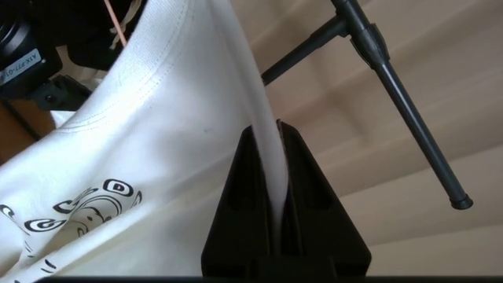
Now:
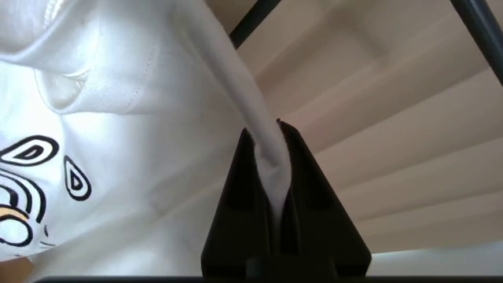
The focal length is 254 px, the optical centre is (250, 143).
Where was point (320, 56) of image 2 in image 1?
[315, 125]
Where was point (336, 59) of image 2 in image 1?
[328, 130]
